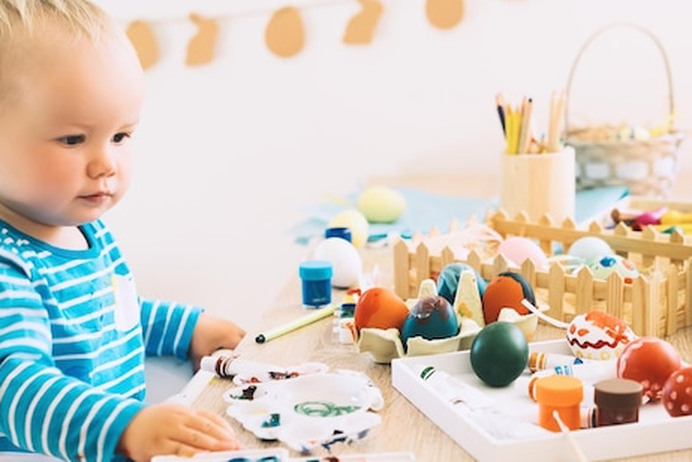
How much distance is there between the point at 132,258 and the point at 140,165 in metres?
0.22

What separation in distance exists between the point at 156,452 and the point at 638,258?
73cm

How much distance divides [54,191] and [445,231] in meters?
0.71

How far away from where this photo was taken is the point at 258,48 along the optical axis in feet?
7.55

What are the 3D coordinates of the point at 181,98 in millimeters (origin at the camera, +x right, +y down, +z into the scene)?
(-380, -307, 2344)

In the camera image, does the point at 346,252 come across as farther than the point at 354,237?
No

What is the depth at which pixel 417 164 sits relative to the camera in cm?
225

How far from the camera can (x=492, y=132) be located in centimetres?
219

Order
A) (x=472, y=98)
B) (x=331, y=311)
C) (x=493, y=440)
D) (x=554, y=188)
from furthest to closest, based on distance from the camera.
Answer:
(x=472, y=98) > (x=554, y=188) > (x=331, y=311) > (x=493, y=440)

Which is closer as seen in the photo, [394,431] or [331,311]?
[394,431]

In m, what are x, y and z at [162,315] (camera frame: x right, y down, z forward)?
(-0.22, 0.10, 1.22)

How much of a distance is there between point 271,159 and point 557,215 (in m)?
0.99

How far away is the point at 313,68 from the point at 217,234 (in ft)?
1.48

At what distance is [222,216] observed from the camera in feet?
7.80

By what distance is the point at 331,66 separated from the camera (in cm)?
227

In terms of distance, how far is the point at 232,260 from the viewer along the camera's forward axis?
7.86ft

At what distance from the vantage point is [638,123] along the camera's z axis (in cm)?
206

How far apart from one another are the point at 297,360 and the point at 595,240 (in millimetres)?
434

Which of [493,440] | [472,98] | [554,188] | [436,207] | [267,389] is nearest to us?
[493,440]

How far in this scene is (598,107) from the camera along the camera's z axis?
210 cm

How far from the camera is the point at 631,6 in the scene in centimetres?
205

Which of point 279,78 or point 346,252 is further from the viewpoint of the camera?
point 279,78

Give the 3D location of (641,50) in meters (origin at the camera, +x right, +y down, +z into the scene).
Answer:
(0.60, -0.36, 2.06)
